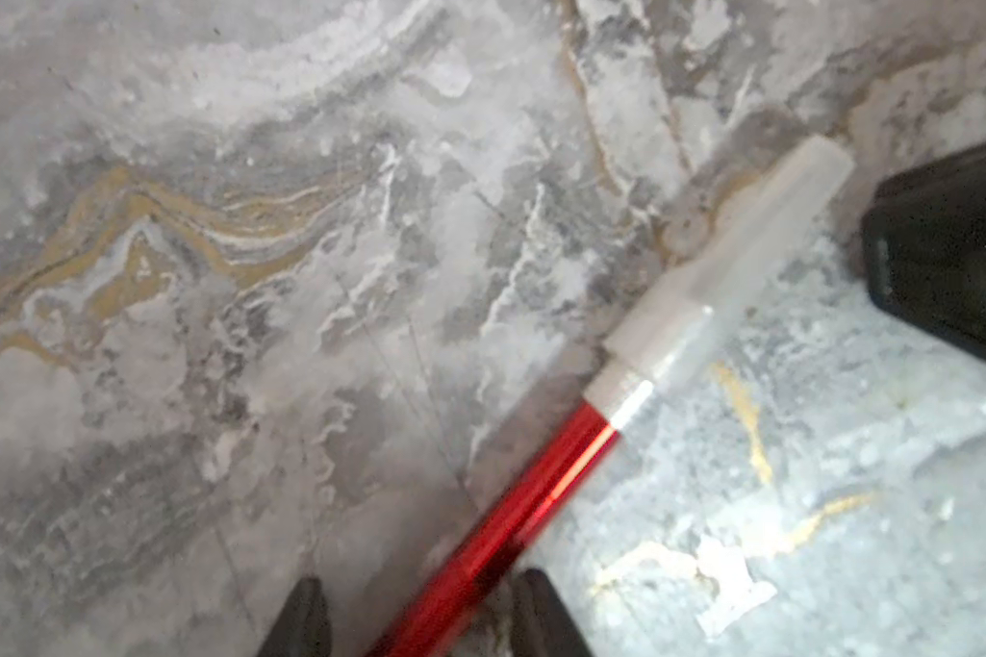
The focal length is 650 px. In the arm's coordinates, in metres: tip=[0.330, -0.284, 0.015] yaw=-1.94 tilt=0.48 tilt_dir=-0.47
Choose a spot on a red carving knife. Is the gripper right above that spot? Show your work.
Red carving knife: at (518, 504)
Where the gripper would land: (424, 600)
Offset right in the image ≈ 0.014 m
Offset up in the image ≈ 0.013 m
Image right, in the arm's axes = (cos(yaw), sin(yaw)) = (cos(-1.94), sin(-1.94)) = (-0.361, -0.933)
Image up, in the arm's axes = (-sin(yaw), cos(yaw)) = (0.933, -0.361)
Move = offset right × image right + offset up × image up = 0.014 × (-0.361, -0.933) + 0.013 × (0.933, -0.361) = (0.007, -0.018) m
New position = tip + move = (0.330, -0.284) + (0.007, -0.018) = (0.337, -0.302) m
Length of the move = √(0.007² + (-0.018)²) = 0.019 m
Lined up (within 0.02 m)? 0.019 < 0.02, so yes
